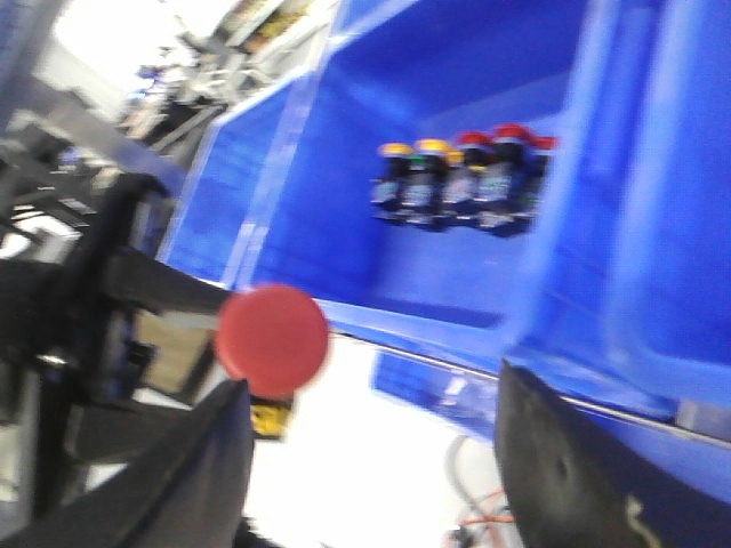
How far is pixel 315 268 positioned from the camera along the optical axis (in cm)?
68.3

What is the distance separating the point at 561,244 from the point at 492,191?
223 millimetres

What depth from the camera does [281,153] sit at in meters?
0.707

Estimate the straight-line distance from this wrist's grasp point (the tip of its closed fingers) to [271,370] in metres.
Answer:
0.073

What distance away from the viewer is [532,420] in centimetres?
9.4

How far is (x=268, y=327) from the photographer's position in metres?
0.187

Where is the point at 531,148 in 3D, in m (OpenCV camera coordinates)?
(0.156, -0.103, 0.519)

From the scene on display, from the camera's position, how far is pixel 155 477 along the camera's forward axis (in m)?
0.078

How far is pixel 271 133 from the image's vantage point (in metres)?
0.993

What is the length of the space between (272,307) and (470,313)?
0.397 m

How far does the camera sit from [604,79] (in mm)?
308

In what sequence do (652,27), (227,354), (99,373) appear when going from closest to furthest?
(227,354)
(99,373)
(652,27)

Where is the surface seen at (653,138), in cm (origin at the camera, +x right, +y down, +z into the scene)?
(13.4, -5.6, 26.1)

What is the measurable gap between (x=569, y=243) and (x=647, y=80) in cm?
11.0

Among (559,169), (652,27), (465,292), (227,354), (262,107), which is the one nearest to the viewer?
(227,354)

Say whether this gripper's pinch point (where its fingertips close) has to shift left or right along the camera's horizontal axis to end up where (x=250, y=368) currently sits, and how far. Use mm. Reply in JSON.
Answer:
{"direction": "left", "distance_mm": 39}

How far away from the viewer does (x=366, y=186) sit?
721 millimetres

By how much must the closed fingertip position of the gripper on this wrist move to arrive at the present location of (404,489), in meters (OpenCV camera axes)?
(0.119, 0.618, 1.493)

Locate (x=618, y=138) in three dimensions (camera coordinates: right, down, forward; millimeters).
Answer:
(140, -67, 309)

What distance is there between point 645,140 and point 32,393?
281 millimetres

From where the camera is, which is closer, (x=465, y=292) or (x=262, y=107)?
(x=465, y=292)

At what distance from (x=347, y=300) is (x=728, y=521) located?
64.3 centimetres

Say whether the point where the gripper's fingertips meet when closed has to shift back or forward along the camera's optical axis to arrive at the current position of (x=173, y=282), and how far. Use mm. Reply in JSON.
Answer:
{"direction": "forward", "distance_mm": 113}

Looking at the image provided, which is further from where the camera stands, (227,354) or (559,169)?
(559,169)

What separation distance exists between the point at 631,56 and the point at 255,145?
2.784 feet

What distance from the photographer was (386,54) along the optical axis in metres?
0.639
